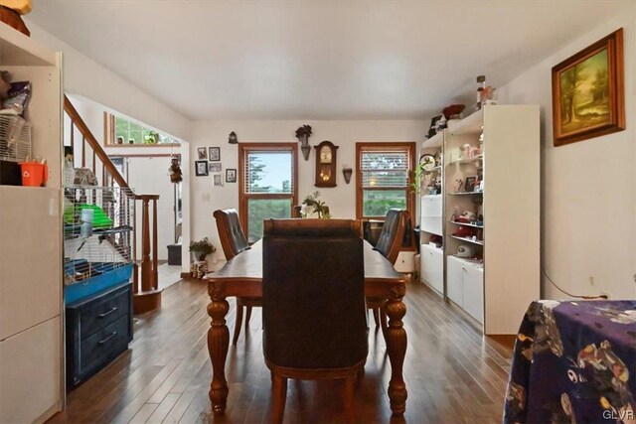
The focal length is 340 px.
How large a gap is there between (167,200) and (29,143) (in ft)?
17.0

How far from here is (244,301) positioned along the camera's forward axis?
94.6 inches

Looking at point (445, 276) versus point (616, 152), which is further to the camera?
point (445, 276)

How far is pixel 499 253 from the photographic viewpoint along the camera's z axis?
2.96 meters

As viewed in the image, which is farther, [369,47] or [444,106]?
[444,106]

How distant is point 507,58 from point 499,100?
2.94 feet

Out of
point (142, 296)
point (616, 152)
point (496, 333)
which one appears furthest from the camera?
point (142, 296)

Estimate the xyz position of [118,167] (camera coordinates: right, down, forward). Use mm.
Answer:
(-3886, -872, 6699)

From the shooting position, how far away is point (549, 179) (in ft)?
10.00

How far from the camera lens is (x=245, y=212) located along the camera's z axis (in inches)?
209

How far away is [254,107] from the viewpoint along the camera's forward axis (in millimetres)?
4504

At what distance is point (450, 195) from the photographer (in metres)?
3.97

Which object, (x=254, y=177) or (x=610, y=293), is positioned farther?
(x=254, y=177)

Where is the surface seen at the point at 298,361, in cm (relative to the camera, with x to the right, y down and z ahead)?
(-8, 65, 150)

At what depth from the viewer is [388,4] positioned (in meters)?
2.14

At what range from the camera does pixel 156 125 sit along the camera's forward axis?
13.6 feet

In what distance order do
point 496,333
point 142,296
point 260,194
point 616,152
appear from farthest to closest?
point 260,194 → point 142,296 → point 496,333 → point 616,152

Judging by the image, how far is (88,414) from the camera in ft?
5.90

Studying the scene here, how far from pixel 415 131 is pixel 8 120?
4.72 meters

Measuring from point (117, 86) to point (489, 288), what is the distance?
3.93m

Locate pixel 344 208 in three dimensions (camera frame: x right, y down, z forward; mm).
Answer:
(406, -61, 5293)

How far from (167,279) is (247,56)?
3.56 metres

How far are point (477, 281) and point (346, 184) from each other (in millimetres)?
2615
